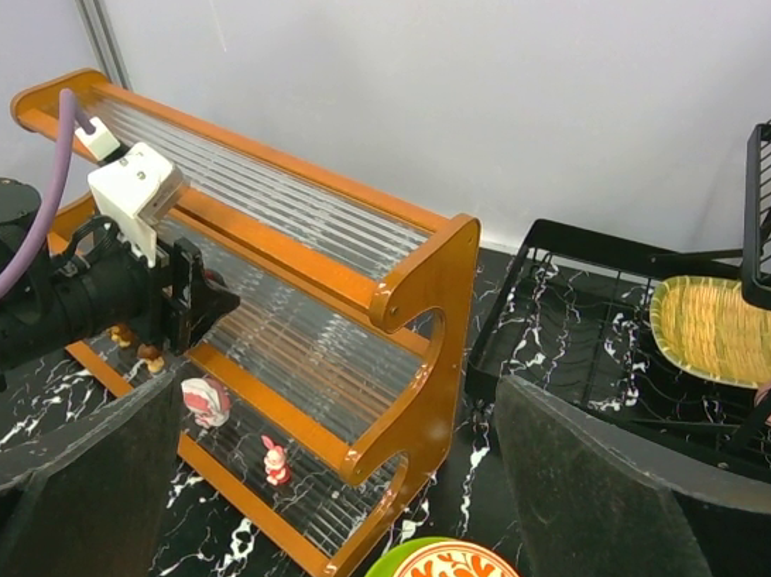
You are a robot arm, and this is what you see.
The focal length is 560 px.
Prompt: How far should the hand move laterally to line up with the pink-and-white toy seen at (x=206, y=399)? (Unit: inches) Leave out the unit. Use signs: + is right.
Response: -5.4

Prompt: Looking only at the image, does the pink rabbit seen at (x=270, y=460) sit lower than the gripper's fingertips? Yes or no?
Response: yes

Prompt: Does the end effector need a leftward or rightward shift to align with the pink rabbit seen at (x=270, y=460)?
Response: left

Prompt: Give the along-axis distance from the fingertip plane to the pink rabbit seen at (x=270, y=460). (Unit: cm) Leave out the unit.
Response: 15.4

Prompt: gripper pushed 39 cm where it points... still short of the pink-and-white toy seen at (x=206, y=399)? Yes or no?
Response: no

